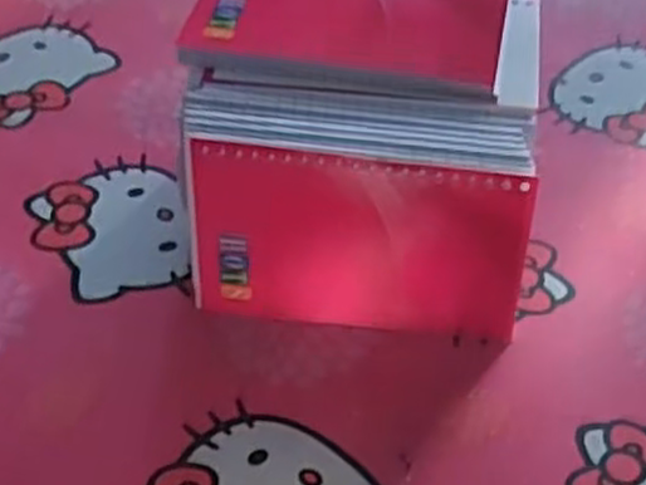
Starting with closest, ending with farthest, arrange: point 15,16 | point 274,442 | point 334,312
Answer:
1. point 274,442
2. point 334,312
3. point 15,16

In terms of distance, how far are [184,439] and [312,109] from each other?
136 mm

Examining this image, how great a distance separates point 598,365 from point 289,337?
0.129 m

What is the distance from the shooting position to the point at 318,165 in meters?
0.358

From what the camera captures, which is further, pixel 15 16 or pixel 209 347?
pixel 15 16

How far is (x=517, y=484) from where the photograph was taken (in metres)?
0.342

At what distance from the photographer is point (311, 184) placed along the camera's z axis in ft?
1.188

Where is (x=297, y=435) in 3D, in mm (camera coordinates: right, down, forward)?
(-10, 75, 359)

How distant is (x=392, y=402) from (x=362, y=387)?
1.4cm

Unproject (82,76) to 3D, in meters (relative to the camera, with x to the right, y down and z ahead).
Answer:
(-0.126, -0.087, 0.512)

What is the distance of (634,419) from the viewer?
35.9 centimetres

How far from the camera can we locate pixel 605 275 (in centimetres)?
41.0

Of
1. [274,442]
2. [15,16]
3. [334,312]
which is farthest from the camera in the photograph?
[15,16]

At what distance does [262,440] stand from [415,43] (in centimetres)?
17.5

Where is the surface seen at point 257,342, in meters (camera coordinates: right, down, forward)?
(-0.027, 0.041, 0.389)

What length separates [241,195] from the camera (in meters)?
0.369

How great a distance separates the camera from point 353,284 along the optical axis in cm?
38.5

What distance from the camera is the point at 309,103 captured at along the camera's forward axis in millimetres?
373

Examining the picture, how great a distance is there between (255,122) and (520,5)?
138mm

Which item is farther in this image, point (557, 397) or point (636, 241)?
point (636, 241)

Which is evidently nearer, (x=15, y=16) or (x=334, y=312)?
(x=334, y=312)

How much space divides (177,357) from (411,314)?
9.7cm

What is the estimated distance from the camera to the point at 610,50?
52.1 centimetres
